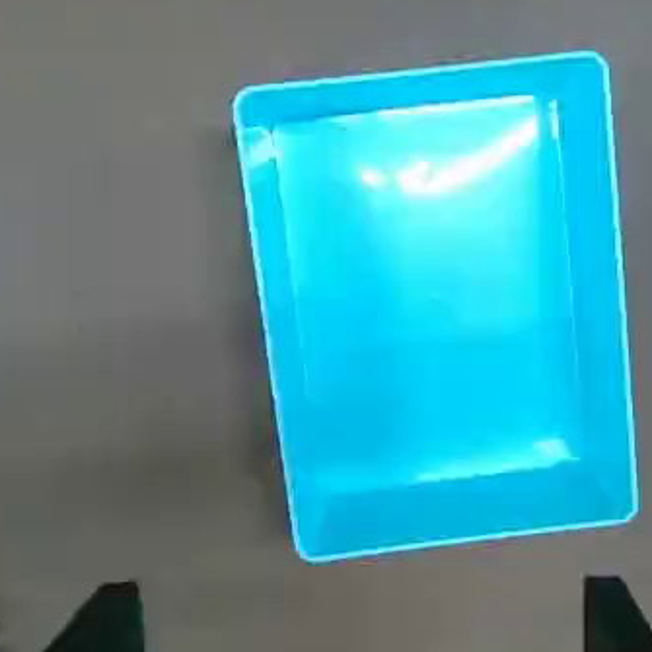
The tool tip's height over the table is 0.443 m.
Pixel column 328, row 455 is 0.000 m above the table.
